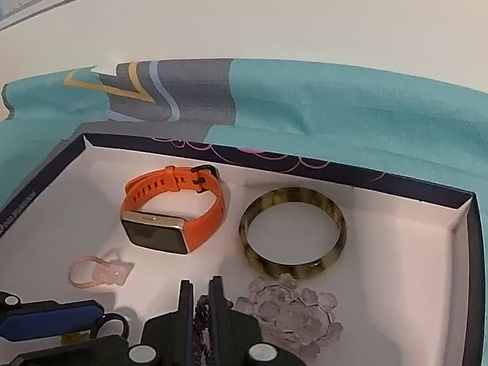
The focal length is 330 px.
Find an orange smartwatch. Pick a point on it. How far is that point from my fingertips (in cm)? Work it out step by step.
Where the fingertips would meet: pixel (198, 299), depth ≈ 12.9 cm
Orange smartwatch: pixel (162, 233), depth ≈ 18.7 cm
Forward = object depth − fingertip depth = 18.7 − 12.9 = 5.8 cm
Right of the fingertips ≈ -2.0 cm
Down from the fingertips ≈ -2.2 cm
Straight-line distance = √(forward² + right² + down²) = √(5.8² + (-2.0)² + (-2.2)²) = 6.5 cm
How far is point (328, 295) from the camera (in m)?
0.141
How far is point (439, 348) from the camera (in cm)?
11.6
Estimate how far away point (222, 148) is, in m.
0.212
